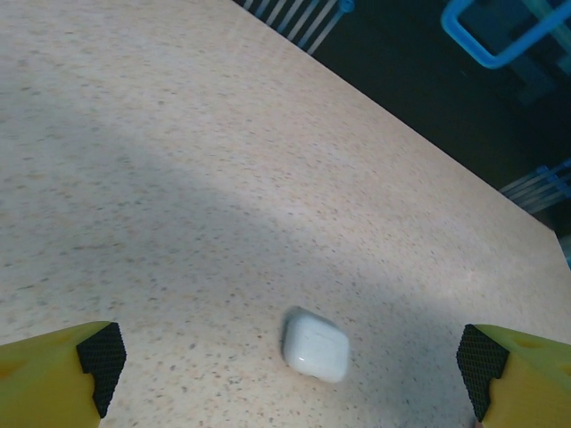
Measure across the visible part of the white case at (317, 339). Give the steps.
Real span ≈ 4.8 cm
Edge pixels: (302, 373), (327, 319)
Span in pixels = √((327 - 302)² + (373 - 319)²) = 60 px
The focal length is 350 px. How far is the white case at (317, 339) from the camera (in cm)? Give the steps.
Depth = focal length · real span / span in pixels = 350 · 4.8 / 60 = 28.0 cm
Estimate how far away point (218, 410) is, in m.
0.230
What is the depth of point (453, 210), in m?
0.564
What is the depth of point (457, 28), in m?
0.480
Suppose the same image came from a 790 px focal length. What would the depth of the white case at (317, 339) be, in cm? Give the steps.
Depth = focal length · real span / span in pixels = 790 · 4.8 / 60 = 63.2 cm
